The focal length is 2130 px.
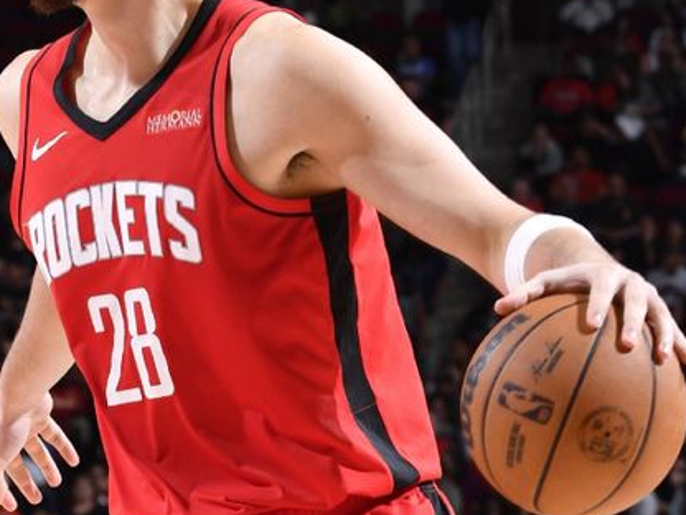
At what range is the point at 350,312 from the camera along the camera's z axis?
3.33m

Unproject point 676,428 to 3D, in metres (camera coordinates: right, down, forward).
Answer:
(0.46, 0.24, 2.95)

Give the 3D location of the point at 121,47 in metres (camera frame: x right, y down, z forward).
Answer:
(-0.36, -0.34, 3.49)

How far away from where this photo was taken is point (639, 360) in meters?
2.86

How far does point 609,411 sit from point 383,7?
18405 millimetres

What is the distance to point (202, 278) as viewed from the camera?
3.28 meters

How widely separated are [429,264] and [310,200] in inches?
559

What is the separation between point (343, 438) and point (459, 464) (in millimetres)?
11497

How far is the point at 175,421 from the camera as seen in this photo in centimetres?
336

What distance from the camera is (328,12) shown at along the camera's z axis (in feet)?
65.2

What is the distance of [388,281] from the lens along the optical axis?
11.2 ft

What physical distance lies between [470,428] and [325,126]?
1.60 feet

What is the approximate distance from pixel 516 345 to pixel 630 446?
8.3 inches

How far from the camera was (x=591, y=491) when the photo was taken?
9.84 feet

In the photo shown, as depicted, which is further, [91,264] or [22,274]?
[22,274]

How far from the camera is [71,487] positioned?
1456 cm

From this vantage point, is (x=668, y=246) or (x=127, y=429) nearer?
(x=127, y=429)

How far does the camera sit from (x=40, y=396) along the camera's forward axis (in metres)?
4.09

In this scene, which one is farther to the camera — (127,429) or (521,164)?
(521,164)

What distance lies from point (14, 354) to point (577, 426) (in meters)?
1.47

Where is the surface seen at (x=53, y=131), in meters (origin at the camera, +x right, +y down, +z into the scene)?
(-0.48, -0.21, 3.53)
